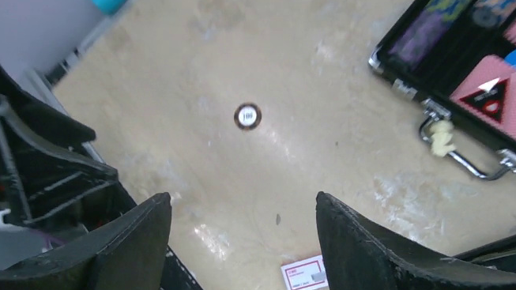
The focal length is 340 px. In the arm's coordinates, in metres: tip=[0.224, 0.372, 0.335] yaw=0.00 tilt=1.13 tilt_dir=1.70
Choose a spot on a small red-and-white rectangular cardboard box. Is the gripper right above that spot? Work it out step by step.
Small red-and-white rectangular cardboard box: at (304, 276)
Spot straight below the gripper: (308, 250)
Error right in the picture ≈ -0.006 m
Error up in the picture ≈ -0.031 m
Picture right, in the arm's axes = (cos(yaw), sin(yaw)) = (cos(0.00), sin(0.00)) = (1.000, 0.000)
Picture up, in the arm's axes = (-sin(yaw), cos(yaw)) = (0.000, 1.000)
Move = error right × picture right + error up × picture up = -0.006 × (1.000, 0.000) + (-0.031) × (0.000, 1.000) = (-0.006, -0.031) m
Goal = tip + move = (0.224, 0.372) + (-0.006, -0.031) = (0.218, 0.341) m
Length of the move = √((-0.006)² + (-0.031)²) = 0.032 m
Lined up (within 0.02 m)? 0.032 ≥ 0.02, so no
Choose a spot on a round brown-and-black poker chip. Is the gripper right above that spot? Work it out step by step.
Round brown-and-black poker chip: at (249, 114)
Spot straight below the gripper: (308, 250)
Error right in the picture ≈ -0.072 m
Error up in the picture ≈ 0.187 m
Picture right, in the arm's axes = (cos(yaw), sin(yaw)) = (cos(0.00), sin(0.00)) = (1.000, 0.000)
Picture up, in the arm's axes = (-sin(yaw), cos(yaw)) = (0.000, 1.000)
Move = error right × picture right + error up × picture up = -0.072 × (1.000, 0.000) + 0.187 × (0.000, 1.000) = (-0.072, 0.187) m
Goal = tip + move = (0.224, 0.372) + (-0.072, 0.187) = (0.152, 0.559) m
Length of the move = √((-0.072)² + 0.187²) = 0.200 m
Lined up (within 0.02 m)? 0.200 ≥ 0.02, so no
